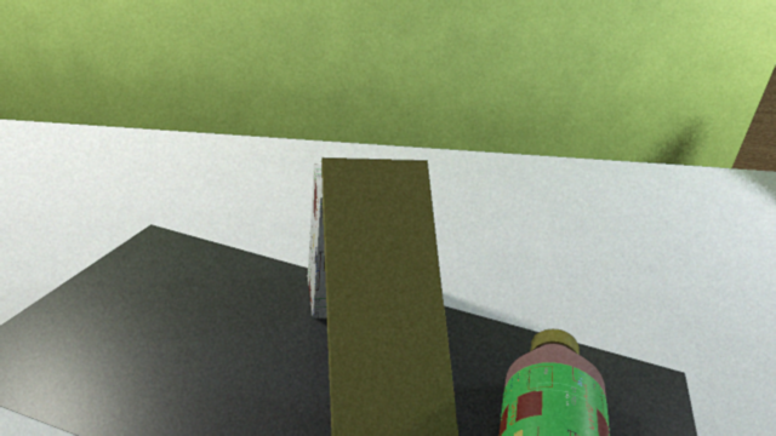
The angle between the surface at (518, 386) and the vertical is 34 degrees.
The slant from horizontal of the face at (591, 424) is 26 degrees.
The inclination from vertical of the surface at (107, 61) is 0 degrees.
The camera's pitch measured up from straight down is 62 degrees.
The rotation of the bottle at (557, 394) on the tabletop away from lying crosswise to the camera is 75 degrees.
